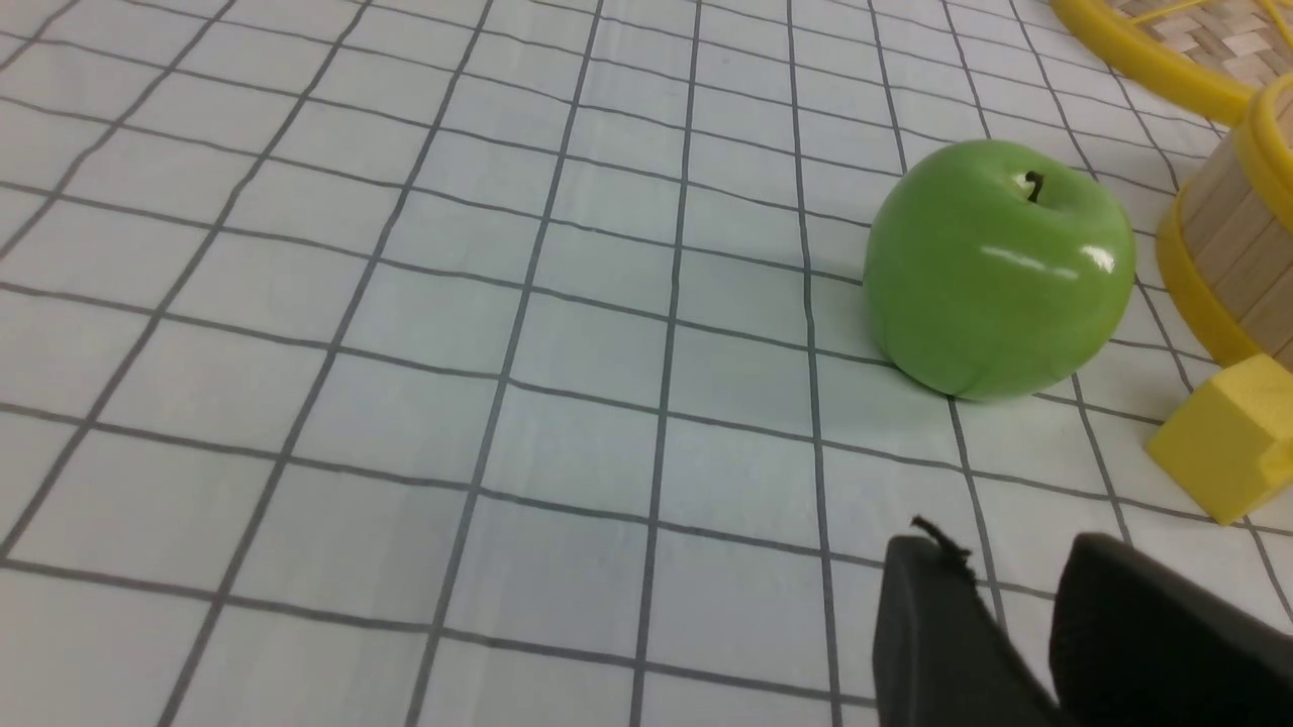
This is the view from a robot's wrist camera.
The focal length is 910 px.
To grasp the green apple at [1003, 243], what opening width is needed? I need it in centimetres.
7.7 centimetres
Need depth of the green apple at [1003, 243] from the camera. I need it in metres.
0.260 metres
